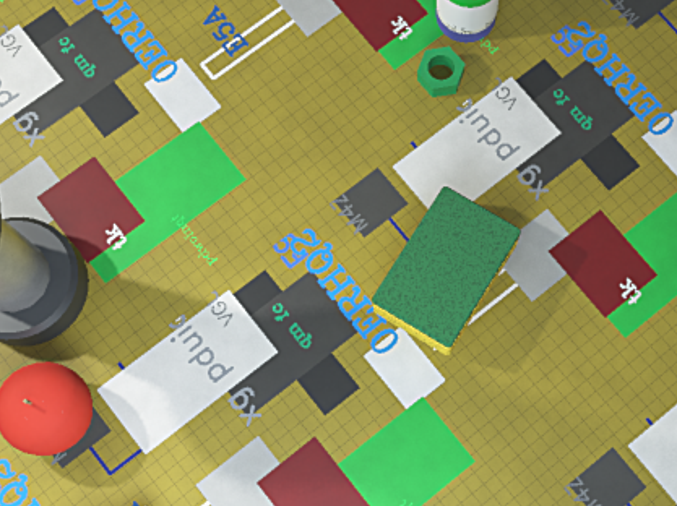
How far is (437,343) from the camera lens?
0.792 m

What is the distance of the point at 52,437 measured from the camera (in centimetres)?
77.2

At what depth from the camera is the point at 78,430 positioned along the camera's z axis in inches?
30.87

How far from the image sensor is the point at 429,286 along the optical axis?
2.608 feet

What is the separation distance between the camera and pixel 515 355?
2.673 feet

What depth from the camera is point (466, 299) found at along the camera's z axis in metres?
0.791

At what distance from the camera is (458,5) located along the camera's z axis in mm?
827

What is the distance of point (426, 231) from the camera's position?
806 mm
